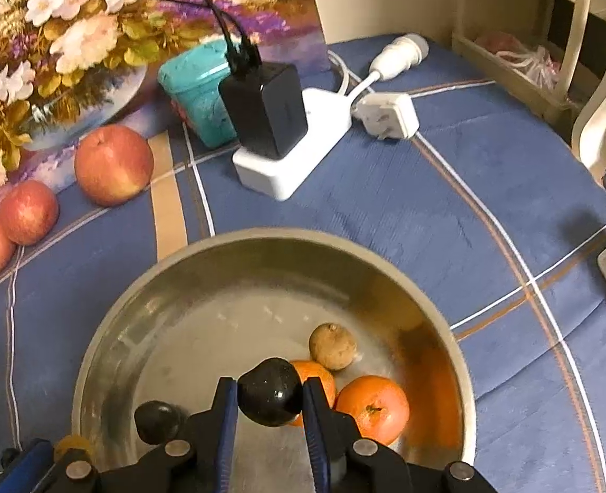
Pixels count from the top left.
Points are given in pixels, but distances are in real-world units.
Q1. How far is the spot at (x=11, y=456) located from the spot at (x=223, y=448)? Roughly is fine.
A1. 252 mm.

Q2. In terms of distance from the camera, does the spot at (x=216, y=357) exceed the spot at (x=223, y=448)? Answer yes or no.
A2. Yes.

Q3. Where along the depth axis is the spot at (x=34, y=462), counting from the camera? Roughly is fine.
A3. 89 mm.

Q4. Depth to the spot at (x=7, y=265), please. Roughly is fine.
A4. 267 mm.

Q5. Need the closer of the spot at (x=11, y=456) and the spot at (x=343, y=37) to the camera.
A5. The spot at (x=11, y=456).

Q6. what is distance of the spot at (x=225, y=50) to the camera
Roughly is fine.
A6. 240 mm.

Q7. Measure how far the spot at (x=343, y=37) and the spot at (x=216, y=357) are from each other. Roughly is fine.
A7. 443 mm.

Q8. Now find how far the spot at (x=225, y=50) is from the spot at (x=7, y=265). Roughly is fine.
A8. 340 mm.

